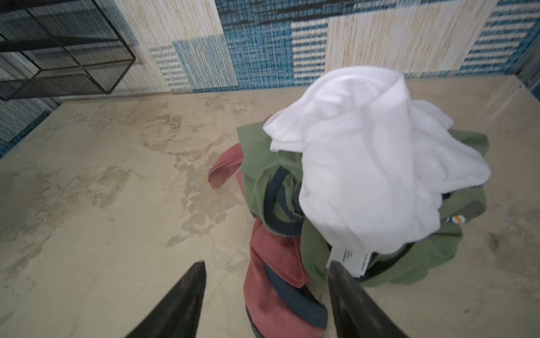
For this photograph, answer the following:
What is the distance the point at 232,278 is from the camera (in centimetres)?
23.7

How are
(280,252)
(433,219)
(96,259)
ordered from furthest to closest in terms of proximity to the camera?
(96,259)
(280,252)
(433,219)

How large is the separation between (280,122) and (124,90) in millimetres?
591

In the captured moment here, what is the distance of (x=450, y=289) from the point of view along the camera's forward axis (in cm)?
19.3

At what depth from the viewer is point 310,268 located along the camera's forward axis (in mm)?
193

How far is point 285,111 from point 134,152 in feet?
1.21

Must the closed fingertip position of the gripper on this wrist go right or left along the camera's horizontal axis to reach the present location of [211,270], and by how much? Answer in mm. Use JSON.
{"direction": "left", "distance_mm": 71}

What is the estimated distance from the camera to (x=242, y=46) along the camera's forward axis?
0.41m

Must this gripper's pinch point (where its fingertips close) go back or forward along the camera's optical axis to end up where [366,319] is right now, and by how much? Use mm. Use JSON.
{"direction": "back", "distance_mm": 32}

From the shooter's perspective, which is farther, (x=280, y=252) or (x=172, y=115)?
(x=172, y=115)

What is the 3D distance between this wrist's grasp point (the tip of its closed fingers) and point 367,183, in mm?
82

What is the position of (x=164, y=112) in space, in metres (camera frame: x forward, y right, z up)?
(0.460, -0.248, 0.122)

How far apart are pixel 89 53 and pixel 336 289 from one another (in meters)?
0.69

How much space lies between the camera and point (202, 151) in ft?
1.20

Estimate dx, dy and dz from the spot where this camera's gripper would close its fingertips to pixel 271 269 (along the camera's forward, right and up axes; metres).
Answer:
(0.122, 0.006, -0.059)

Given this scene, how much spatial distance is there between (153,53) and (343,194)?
21.22 inches

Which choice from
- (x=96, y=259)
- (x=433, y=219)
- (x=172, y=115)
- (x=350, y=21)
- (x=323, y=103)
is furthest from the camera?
(x=172, y=115)

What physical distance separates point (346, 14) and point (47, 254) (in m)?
0.63

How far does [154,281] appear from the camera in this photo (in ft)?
0.81

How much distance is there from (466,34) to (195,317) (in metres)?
0.54

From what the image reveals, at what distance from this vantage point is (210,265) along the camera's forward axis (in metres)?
0.25

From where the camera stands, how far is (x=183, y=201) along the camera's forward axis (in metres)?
0.31

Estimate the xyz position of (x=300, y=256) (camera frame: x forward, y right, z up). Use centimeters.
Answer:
(21.5, 3.8, -9.5)

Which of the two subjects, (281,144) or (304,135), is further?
(281,144)

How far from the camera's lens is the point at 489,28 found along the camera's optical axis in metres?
0.32

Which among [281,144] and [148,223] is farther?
[148,223]

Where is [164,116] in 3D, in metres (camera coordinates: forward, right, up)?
(0.450, -0.243, 0.111)
